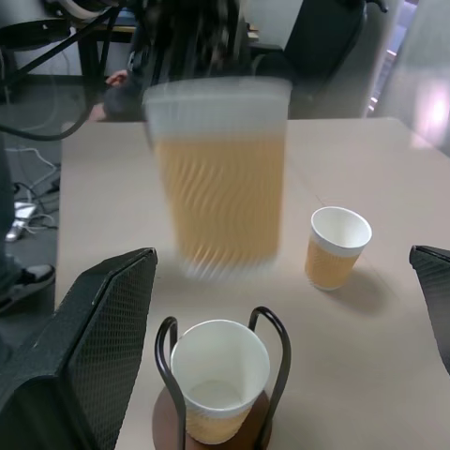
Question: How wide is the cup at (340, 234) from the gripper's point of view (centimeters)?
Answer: Around 6.1 cm.

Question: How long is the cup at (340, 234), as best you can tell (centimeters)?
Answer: Around 10.1 cm.

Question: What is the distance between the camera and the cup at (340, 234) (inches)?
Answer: Around 18.0 in.

